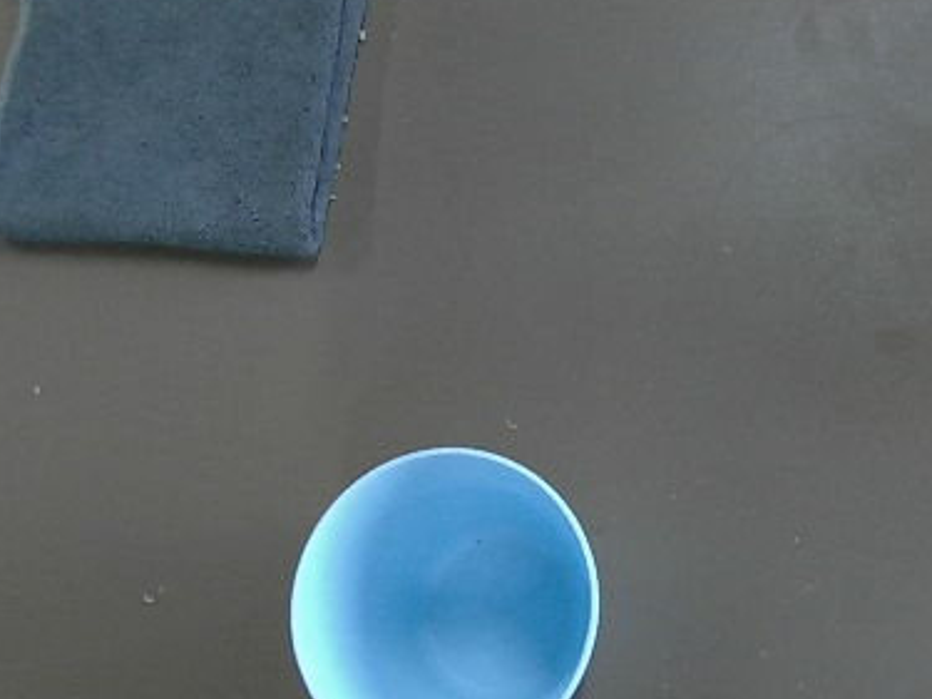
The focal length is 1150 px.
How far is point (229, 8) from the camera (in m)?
0.410
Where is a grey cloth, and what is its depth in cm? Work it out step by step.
Position in the image: (167, 113)
Edge pixels: (8, 66), (350, 95)
Apparent span = √((350 - 8)² + (95 - 66)²) = 343 px
Actual span ≈ 12.5 cm
Distance from the camera = focal length · actual span / apparent span = 1150 · 12.5 / 343 = 41.9 cm
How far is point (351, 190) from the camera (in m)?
0.400
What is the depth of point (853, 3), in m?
0.399
